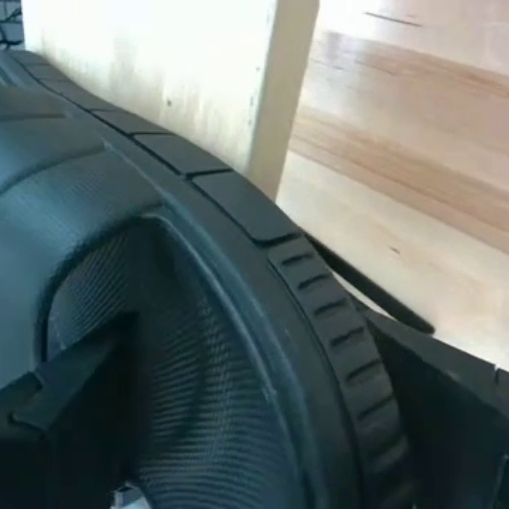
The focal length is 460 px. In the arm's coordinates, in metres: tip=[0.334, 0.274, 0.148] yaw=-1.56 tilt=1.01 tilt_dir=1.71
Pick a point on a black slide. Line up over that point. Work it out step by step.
Black slide: pixel (136, 284)
Where the gripper would land: (260, 329)
Error right in the image ≈ -0.010 m
Error up in the image ≈ 0.016 m
Image right, in the arm's axes = (cos(yaw), sin(yaw)) = (cos(-1.56), sin(-1.56)) = (0.011, -1.000)
Image up, in the arm's axes = (-sin(yaw), cos(yaw)) = (1.000, 0.011)
Move = error right × image right + error up × image up = -0.010 × (0.011, -1.000) + 0.016 × (1.000, 0.011) = (0.016, 0.010) m
New position = tip + move = (0.334, 0.274) + (0.016, 0.010) = (0.350, 0.284) m
Distance to move = √(0.016² + 0.010²) = 0.019 m
Lined up to begin with (within 0.02 m)? 0.019 < 0.02, so yes
